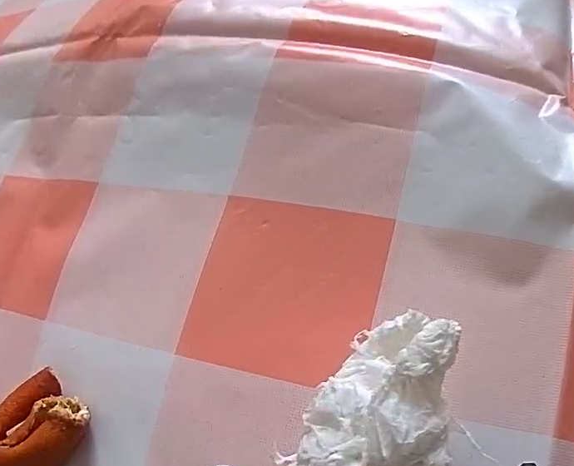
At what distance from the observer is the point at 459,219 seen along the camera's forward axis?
14.9 cm

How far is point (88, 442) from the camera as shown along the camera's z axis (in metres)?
0.14

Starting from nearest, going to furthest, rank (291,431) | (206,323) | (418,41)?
1. (291,431)
2. (206,323)
3. (418,41)

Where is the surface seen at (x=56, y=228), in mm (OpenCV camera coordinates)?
(-89, -6, 185)

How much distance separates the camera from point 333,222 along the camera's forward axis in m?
0.16

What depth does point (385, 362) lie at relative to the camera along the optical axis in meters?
0.12

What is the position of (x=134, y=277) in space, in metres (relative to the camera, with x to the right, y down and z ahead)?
(-0.051, 0.013, 0.167)

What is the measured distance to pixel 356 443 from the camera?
10.4 centimetres

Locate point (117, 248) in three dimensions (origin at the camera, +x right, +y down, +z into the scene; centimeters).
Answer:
(-6.0, 0.3, 17.4)

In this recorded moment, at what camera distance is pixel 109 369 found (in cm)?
15.5

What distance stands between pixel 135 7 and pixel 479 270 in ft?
0.64

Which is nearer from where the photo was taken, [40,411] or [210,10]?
[40,411]

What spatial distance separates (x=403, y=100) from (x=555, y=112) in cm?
5.4

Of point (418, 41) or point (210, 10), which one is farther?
point (210, 10)

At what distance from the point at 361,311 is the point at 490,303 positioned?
37 mm

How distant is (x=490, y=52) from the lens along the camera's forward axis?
0.18 m

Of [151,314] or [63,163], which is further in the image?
[63,163]

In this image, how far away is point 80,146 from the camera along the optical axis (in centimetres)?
19.9

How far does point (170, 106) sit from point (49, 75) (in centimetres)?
7.8

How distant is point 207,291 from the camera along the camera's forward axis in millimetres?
159

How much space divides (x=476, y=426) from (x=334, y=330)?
4.9 centimetres

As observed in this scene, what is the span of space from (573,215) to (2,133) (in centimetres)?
23.9

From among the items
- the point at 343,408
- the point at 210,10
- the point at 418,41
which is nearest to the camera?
the point at 343,408
